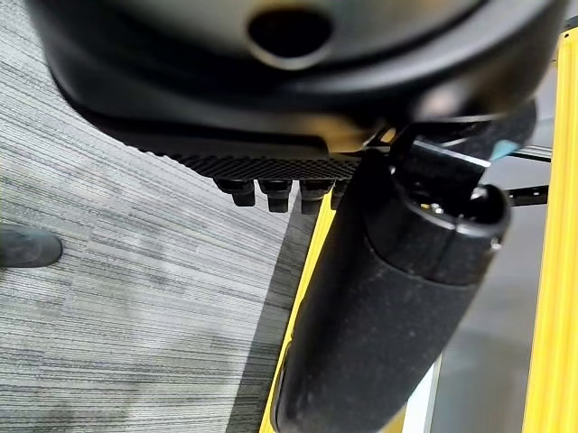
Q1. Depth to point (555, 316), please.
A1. About 0.279 metres

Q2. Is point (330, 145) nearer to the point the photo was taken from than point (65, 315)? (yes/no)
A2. Yes

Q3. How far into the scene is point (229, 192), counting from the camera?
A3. About 0.162 metres

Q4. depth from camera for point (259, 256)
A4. About 0.704 metres

